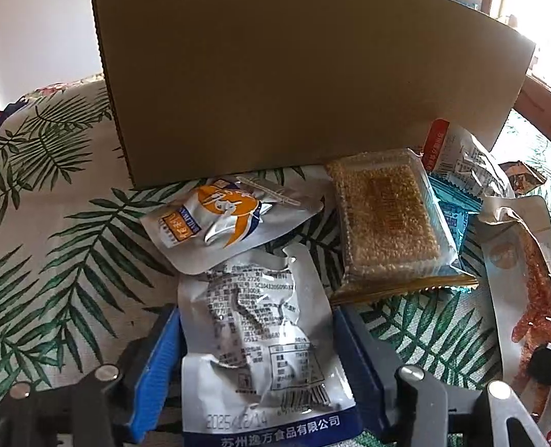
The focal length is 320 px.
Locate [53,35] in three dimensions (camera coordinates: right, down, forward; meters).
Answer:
(-1.289, -1.128, 1.254)

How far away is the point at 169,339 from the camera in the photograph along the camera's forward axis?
9.4cm

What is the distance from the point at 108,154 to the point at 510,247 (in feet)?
0.864

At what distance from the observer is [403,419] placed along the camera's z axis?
0.062m

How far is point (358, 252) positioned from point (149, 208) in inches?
4.43

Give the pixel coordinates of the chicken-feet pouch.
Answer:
(530, 300)

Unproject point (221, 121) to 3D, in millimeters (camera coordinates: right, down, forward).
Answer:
(-28, -53, 157)

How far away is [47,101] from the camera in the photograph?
266 mm

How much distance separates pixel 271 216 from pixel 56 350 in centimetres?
11.8

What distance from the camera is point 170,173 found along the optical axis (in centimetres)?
17.2

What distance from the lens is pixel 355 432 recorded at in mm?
94

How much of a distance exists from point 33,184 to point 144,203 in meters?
0.099

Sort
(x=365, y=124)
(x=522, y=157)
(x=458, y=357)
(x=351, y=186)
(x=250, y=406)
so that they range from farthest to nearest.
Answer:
1. (x=522, y=157)
2. (x=365, y=124)
3. (x=351, y=186)
4. (x=458, y=357)
5. (x=250, y=406)

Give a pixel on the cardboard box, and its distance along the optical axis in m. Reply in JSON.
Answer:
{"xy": [304, 80], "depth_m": 0.150}

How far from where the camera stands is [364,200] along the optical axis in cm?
15.0

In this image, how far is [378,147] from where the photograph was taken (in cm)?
20.3

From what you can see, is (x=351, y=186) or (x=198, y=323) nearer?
(x=198, y=323)

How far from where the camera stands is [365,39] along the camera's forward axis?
0.451 feet

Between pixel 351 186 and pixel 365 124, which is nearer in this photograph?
pixel 351 186
